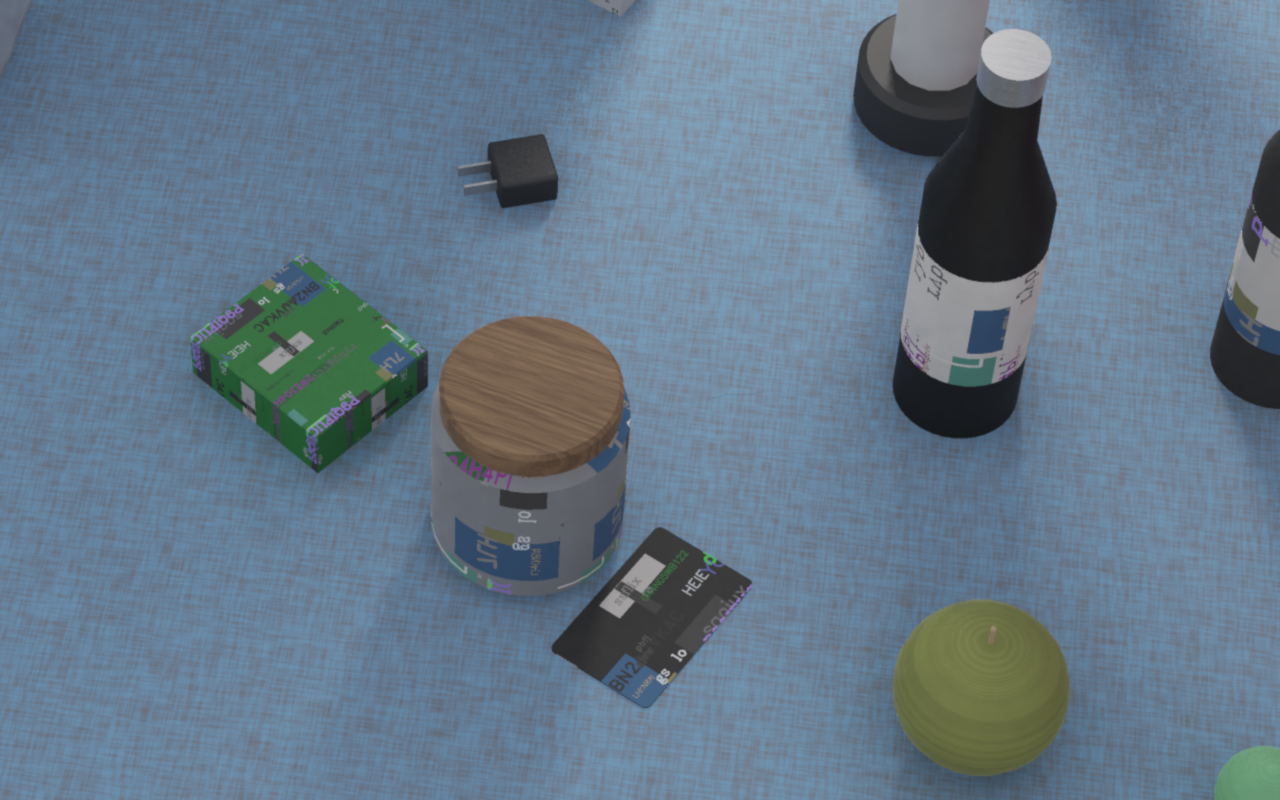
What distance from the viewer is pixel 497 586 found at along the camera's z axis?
5.358 ft

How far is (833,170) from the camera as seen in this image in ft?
5.939

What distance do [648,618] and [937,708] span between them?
0.155 metres

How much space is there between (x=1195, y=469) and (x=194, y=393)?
0.472 metres

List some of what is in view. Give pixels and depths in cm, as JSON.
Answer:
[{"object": "card", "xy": [652, 617], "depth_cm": 163.8}, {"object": "box", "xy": [309, 362], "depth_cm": 168.4}]

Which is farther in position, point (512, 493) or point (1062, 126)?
point (1062, 126)

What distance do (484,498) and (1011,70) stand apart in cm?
29.4

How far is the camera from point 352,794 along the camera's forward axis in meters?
1.575

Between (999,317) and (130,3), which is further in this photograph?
(130,3)

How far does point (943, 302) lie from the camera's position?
163.8 cm

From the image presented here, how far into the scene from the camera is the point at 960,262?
1.613 meters

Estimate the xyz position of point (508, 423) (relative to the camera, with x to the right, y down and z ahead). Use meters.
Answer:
(-0.057, 0.010, 1.572)

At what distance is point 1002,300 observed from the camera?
163.0 cm

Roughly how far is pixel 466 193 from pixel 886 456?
251 mm

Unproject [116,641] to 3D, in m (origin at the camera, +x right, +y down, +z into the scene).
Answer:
(-0.234, 0.108, 1.618)

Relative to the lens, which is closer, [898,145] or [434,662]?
[434,662]

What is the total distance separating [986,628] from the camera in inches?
61.31

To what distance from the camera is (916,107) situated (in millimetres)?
1792
